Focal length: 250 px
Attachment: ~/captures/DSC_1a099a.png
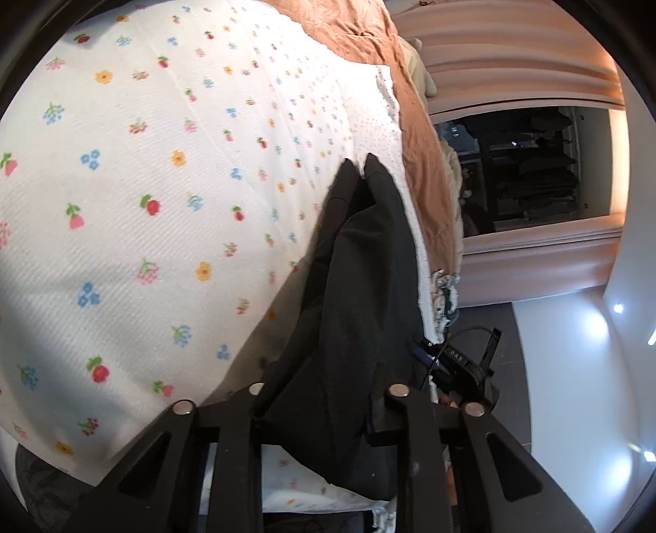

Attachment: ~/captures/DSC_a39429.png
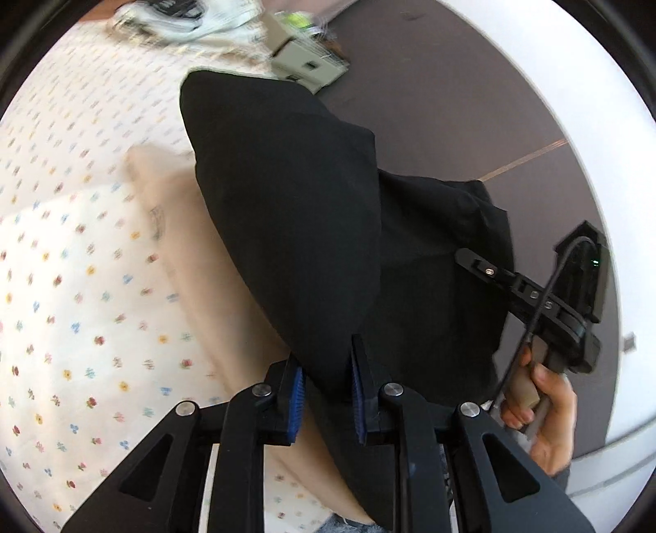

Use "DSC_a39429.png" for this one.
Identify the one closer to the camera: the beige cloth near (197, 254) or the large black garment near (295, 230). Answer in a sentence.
Comparing how far the beige cloth near (197, 254) and the large black garment near (295, 230) are from the camera, the nearer is the large black garment.

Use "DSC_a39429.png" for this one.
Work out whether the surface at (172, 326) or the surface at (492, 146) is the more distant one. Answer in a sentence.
Comparing how far the surface at (172, 326) and the surface at (492, 146) are from the camera, the farther is the surface at (492, 146).

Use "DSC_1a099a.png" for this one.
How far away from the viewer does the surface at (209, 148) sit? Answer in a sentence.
The z-distance from the camera to the surface at (209, 148) is 9.2 centimeters.

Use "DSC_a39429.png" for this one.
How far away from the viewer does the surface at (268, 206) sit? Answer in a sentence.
The range from the camera to the surface at (268, 206) is 10.0 centimeters.

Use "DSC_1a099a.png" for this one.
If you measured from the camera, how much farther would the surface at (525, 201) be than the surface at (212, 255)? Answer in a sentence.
The camera's distance to the surface at (525, 201) is greater than its distance to the surface at (212, 255) by 149.2 centimeters.

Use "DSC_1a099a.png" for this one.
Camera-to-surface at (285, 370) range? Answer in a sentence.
The surface at (285, 370) has a depth from the camera of 8.8 centimeters.

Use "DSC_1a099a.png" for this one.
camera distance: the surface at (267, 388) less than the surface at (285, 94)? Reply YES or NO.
YES

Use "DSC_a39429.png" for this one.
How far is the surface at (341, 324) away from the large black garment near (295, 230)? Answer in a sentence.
Going straight from the surface at (341, 324) to the large black garment near (295, 230) covers 4.3 centimeters.

